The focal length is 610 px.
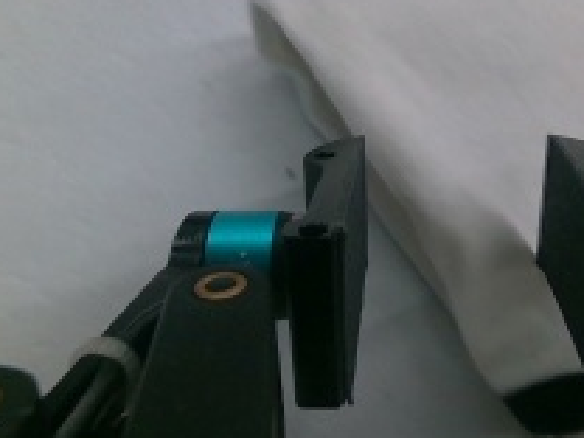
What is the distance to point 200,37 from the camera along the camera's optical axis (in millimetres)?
145

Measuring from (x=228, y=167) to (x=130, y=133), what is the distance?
0.83 inches

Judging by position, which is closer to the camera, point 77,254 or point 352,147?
point 352,147

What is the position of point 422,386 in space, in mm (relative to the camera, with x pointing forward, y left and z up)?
(112, -24, -31)

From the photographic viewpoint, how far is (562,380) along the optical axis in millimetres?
93

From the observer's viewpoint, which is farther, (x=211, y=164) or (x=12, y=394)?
(x=211, y=164)

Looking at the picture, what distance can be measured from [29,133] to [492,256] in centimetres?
9.3

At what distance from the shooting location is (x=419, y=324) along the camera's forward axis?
116 millimetres

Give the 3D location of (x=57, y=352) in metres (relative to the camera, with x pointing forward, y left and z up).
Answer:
(0.110, 0.038, -0.022)

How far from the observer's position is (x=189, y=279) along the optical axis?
0.076 m

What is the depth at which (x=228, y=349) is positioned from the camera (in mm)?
64

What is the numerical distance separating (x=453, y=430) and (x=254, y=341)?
60mm

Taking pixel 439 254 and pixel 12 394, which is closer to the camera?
pixel 12 394

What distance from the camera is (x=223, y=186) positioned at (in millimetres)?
128

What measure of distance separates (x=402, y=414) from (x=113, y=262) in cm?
5.9

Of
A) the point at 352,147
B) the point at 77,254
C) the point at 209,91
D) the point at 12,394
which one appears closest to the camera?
the point at 12,394

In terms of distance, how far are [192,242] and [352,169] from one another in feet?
0.083

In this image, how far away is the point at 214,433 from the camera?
5.5 centimetres

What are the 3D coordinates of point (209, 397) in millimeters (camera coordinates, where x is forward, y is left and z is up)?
(59, 7, -16)

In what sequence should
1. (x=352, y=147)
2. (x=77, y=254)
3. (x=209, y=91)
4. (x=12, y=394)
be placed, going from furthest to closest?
(x=209, y=91)
(x=77, y=254)
(x=352, y=147)
(x=12, y=394)

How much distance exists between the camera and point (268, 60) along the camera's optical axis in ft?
0.473

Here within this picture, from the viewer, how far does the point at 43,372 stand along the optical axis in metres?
0.109

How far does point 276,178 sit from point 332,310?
5.7 cm
